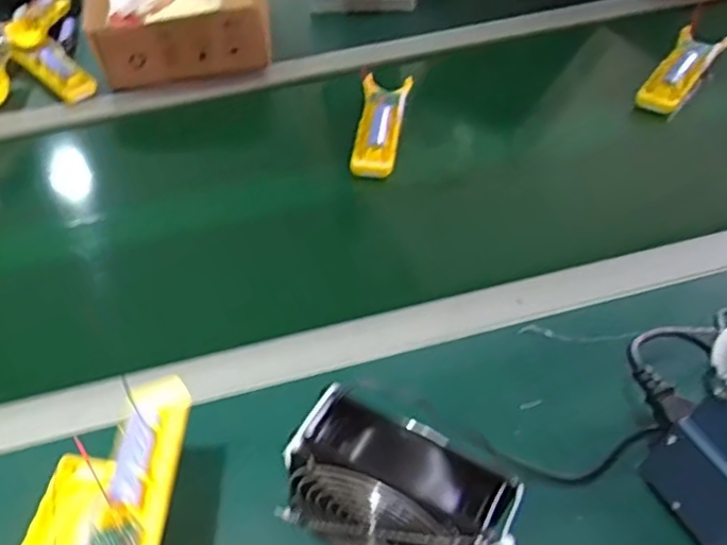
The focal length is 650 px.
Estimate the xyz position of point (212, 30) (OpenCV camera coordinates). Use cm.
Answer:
(-18.1, -28.0, 77.7)

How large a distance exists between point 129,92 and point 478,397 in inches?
23.02

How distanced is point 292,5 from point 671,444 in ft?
3.264

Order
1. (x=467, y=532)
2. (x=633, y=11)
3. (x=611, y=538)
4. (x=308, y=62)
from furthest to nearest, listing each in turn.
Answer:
(x=633, y=11) > (x=308, y=62) > (x=611, y=538) > (x=467, y=532)

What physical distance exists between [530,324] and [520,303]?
2.4 cm

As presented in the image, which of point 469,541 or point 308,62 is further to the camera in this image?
point 308,62

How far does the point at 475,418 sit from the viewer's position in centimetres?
50.3

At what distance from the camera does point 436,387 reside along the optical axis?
20.25 inches

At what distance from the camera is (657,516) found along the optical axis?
18.25 inches

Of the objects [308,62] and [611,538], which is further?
[308,62]

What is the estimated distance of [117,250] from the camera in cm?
134.9

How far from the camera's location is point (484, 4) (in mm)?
1026

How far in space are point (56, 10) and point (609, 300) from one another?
0.793m

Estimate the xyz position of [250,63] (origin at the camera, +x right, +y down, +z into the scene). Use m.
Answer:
(-0.144, -0.254, 0.822)

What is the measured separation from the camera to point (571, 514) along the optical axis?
1.494ft

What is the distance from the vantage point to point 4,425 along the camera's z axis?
477mm

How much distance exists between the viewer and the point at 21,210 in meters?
1.286

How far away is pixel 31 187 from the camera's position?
4.118 ft

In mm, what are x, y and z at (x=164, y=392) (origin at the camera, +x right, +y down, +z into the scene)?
(-130, 78, 402)

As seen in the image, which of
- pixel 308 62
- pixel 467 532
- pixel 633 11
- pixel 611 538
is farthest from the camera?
pixel 633 11

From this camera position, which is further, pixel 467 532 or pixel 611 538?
pixel 611 538

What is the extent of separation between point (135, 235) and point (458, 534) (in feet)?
3.769

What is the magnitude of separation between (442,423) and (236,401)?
15.9 centimetres
